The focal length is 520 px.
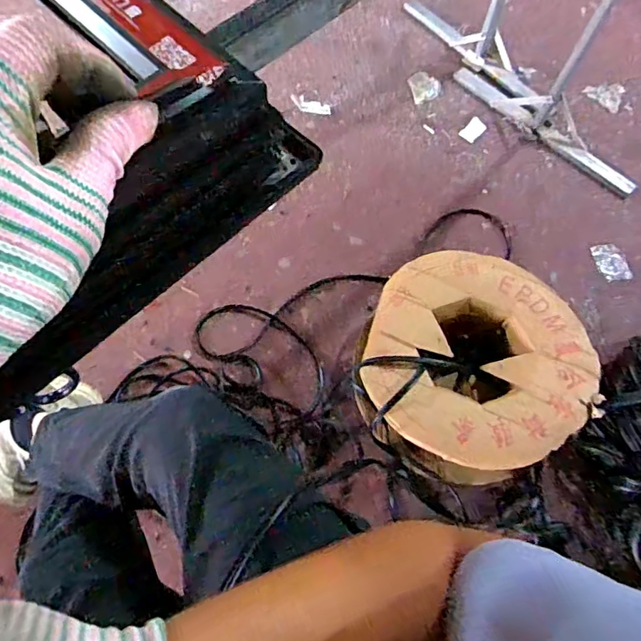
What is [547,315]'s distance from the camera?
3.621 feet

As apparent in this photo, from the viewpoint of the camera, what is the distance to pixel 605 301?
136.0 cm

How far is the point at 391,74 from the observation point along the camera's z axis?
161.9 cm

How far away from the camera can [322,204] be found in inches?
55.10

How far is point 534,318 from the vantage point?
1.10m

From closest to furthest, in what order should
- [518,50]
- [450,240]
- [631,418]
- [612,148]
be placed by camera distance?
[631,418] → [450,240] → [612,148] → [518,50]

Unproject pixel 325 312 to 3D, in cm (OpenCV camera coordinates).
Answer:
(1.1, -2.0, 129.3)

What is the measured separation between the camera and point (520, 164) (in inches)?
59.39

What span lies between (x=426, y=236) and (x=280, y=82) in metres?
0.66

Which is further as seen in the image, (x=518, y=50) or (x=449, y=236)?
(x=518, y=50)

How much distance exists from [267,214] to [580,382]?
2.749ft

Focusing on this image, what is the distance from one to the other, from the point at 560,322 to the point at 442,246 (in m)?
0.40

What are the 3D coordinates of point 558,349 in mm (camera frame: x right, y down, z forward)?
(490, 60, 1075)

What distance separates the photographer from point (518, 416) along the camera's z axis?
1.01m

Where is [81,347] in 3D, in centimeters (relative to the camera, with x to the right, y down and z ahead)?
(-13.7, 1.6, 29.6)

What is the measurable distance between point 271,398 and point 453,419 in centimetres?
41.1

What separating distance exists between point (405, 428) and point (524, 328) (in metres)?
0.35

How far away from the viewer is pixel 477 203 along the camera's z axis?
143.0 centimetres

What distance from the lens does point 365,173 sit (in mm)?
1450

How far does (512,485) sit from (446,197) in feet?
2.54

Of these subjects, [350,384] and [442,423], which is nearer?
[442,423]

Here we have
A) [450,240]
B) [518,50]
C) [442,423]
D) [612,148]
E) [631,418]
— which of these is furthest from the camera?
[518,50]

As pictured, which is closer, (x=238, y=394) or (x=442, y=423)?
(x=442, y=423)
